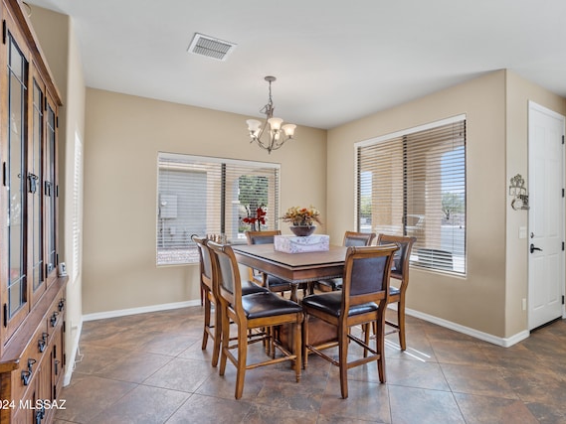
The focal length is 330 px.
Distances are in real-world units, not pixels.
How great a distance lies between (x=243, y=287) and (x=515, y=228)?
9.18 feet

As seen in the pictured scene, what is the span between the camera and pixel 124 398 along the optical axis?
2373 mm

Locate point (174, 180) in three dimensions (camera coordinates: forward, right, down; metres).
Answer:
(4.57, -1.46, -0.43)

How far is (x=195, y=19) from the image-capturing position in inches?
101

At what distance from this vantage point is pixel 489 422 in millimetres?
2017

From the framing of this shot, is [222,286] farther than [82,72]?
No

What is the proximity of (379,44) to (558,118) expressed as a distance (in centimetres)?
265

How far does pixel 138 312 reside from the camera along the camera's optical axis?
426cm

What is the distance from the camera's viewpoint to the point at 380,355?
2.48m

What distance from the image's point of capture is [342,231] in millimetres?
5426

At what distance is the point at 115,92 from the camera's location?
4.15 meters

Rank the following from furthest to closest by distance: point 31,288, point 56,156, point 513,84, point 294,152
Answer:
point 294,152
point 513,84
point 56,156
point 31,288

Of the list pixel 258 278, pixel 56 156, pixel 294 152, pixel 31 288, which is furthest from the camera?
pixel 294 152

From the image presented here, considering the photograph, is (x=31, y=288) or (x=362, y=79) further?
(x=362, y=79)

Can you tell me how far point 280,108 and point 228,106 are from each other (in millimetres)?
713

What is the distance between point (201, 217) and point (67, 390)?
2.62 metres

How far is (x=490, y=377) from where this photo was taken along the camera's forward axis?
2545 millimetres

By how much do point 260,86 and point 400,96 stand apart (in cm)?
174

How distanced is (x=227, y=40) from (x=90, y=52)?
1346mm

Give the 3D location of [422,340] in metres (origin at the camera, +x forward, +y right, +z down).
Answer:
(3.34, 1.42, 1.31)

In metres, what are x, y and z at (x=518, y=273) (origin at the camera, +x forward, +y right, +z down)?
(3.32, 2.43, 0.64)

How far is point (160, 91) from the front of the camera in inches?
162

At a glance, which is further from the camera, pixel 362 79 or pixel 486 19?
pixel 362 79
